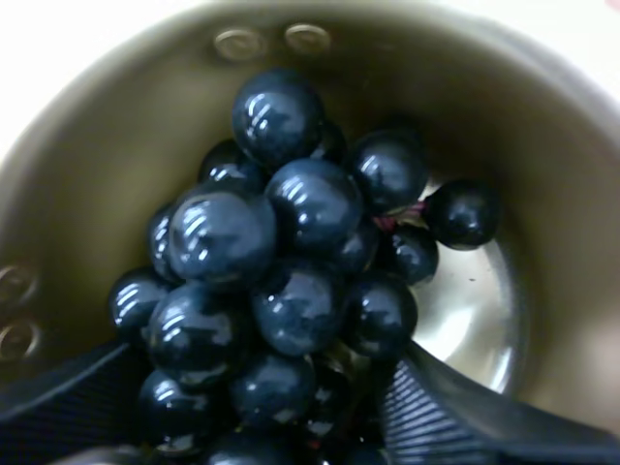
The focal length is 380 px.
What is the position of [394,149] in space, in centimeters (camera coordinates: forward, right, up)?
(8.7, 1.9, 2.0)

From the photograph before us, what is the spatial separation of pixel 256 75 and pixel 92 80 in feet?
0.119

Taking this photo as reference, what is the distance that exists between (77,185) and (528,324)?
5.40 inches

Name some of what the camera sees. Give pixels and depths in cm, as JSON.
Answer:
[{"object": "pot", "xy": [483, 291], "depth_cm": 12.2}]

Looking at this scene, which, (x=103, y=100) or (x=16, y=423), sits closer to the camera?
(x=16, y=423)

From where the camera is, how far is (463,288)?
0.124 metres

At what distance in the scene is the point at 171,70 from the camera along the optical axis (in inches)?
3.41

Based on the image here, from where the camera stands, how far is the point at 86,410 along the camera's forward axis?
0.257ft

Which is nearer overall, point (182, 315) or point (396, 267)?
point (182, 315)

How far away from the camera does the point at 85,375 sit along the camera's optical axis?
0.259ft

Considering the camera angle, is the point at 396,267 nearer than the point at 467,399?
No

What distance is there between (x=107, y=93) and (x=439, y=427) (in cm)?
9.8

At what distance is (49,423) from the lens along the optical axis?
68mm

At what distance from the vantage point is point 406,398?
0.272 feet

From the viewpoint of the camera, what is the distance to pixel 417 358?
0.089 metres

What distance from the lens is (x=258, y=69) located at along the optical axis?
91 mm

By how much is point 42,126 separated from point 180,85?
3.2cm

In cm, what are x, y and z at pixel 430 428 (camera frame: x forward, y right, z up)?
(7.0, 2.2, -3.6)
